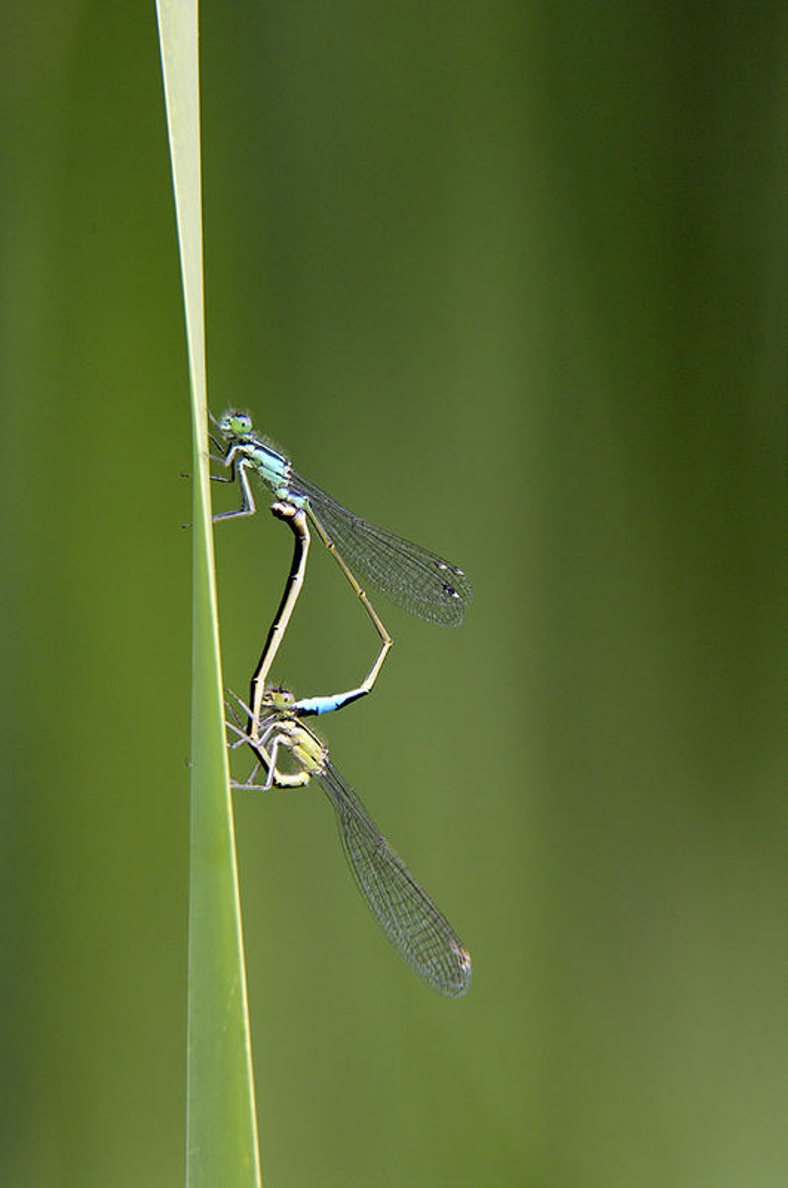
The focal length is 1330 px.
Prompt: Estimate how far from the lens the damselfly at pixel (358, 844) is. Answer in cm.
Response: 10.1 centimeters

